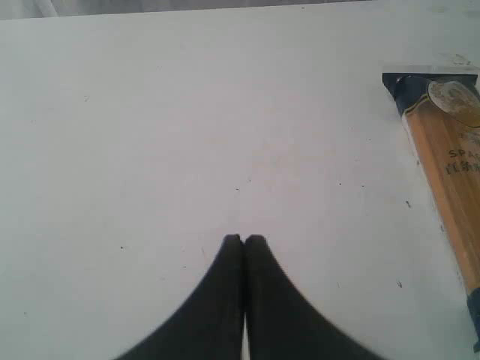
Tell me the sideways offset of the spaghetti packet at (451,165) relative to the end effector. In cm, please. Roughly is fine. Answer: 17 cm to the right
How far in front of the end effector tip, along its axis, is the spaghetti packet at (451,165), in cm? Roughly is fine. Answer: 18 cm
